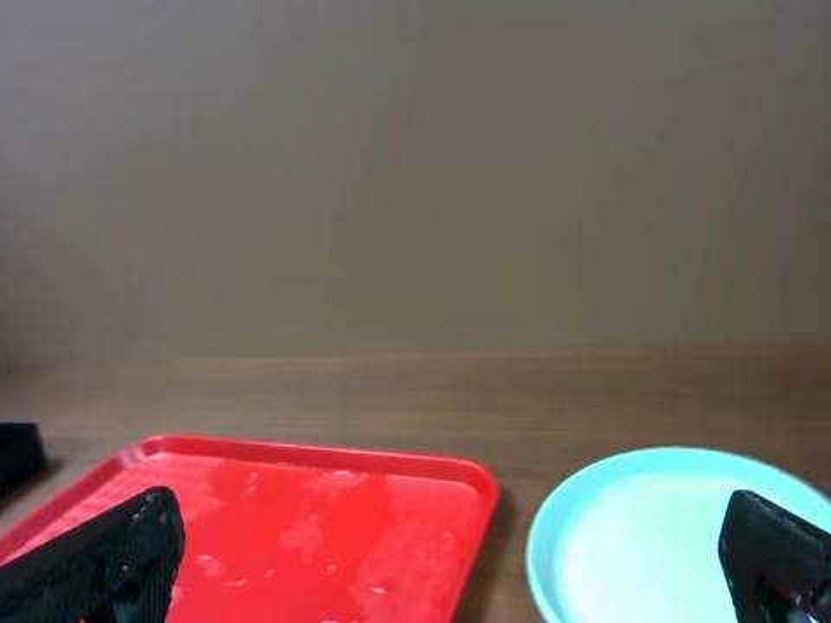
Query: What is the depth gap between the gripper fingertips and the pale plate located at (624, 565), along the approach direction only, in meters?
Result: The pale plate located at (624, 565) is 0.176 meters ahead.
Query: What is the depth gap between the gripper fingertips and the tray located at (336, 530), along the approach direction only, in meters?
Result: The tray located at (336, 530) is 0.244 meters ahead.
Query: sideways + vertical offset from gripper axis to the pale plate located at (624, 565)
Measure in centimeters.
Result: The sideways and vertical offset from the gripper's axis to the pale plate located at (624, 565) is 10.4 centimeters right and 21.4 centimeters down.
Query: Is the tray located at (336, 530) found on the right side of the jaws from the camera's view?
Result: Nope
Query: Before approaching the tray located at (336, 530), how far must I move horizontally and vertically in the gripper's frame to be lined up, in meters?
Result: The sideways and vertical offset from the gripper's axis to the tray located at (336, 530) is 0.089 meters left and 0.258 meters down.
